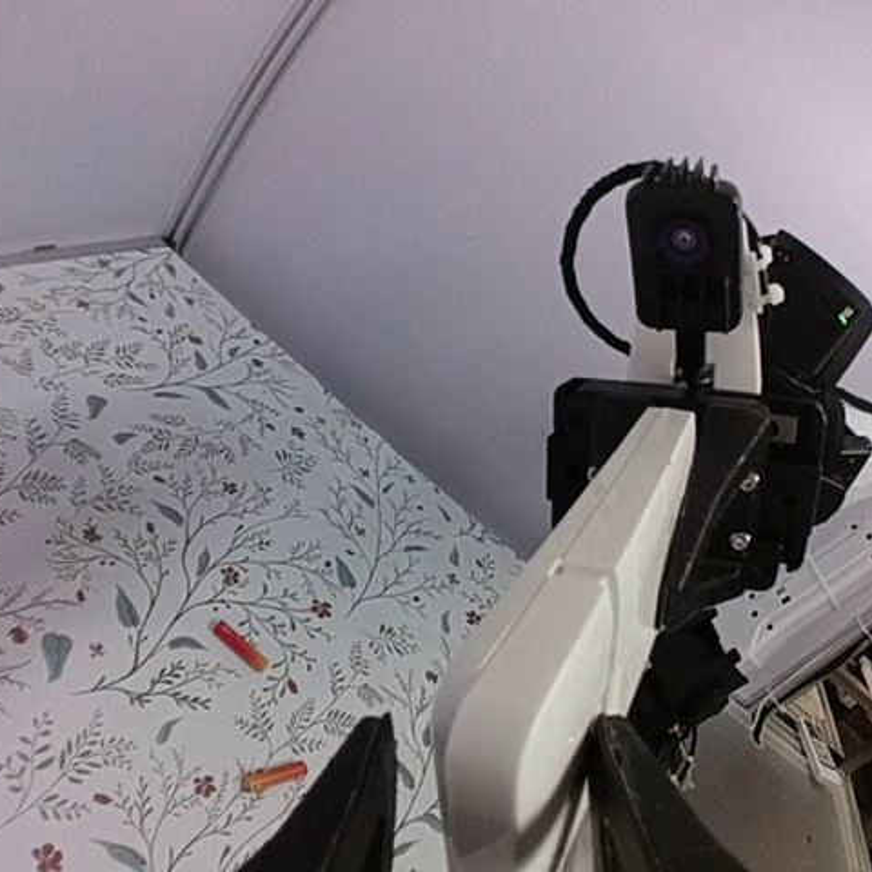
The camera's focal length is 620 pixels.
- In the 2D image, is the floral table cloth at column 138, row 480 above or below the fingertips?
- The floral table cloth at column 138, row 480 appears above the fingertips in the 2D image.
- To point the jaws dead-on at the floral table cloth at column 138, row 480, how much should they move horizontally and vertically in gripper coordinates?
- Go 0.268 metres left and 0.126 metres down.
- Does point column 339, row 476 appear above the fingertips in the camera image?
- Yes.
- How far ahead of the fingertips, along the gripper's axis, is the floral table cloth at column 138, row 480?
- Around 0.300 metres to go.
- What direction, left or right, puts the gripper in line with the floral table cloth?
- Left, no doubt.
